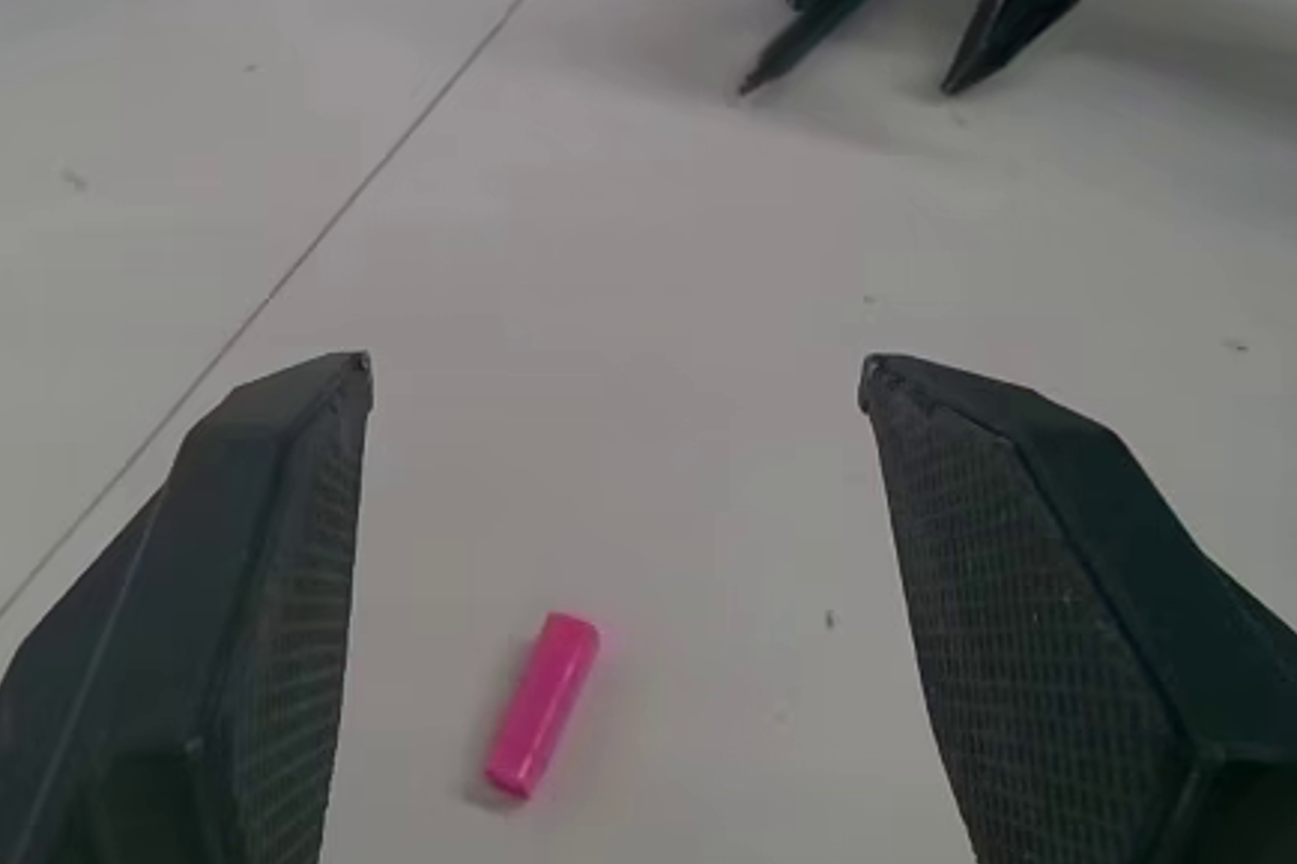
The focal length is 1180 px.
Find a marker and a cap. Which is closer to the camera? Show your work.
Marker: at (832, 16), depth ~ 35.7 cm
Cap: at (539, 701), depth ~ 20.7 cm
Depths: 20.7 < 35.7
Closer to the camera: cap
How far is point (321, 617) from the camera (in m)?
0.079
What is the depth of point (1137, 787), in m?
0.061
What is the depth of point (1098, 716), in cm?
6.5
